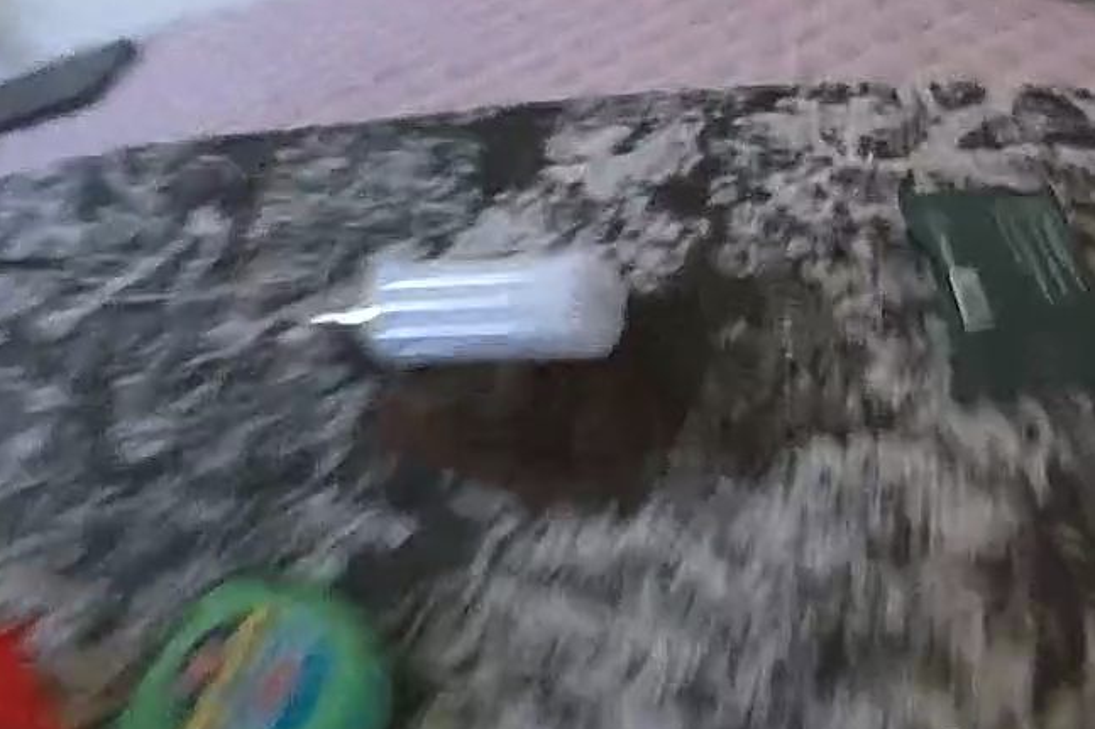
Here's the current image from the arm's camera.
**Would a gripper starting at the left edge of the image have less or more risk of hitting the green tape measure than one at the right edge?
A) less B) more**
B

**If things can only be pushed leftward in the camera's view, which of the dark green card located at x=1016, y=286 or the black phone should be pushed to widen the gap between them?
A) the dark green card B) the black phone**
B

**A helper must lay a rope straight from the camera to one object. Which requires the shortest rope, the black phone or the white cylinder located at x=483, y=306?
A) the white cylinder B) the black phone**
A

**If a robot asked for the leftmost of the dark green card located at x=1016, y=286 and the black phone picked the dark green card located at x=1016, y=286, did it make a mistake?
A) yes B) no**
A

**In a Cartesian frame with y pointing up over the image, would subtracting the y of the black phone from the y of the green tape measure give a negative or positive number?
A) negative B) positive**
A

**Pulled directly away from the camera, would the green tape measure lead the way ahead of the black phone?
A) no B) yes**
A

